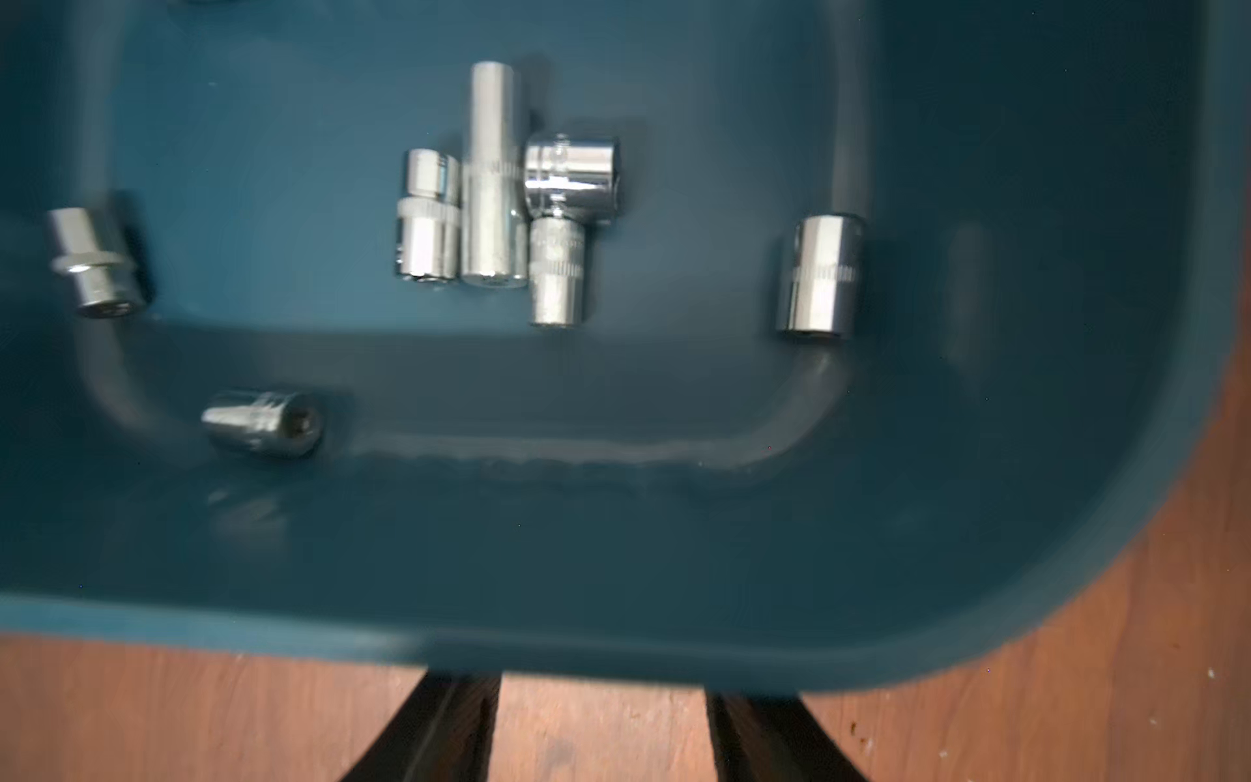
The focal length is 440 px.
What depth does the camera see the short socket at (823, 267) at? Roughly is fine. about 10cm
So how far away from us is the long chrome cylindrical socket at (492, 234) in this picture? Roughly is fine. about 11cm
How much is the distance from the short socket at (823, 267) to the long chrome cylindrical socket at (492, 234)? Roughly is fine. about 8cm
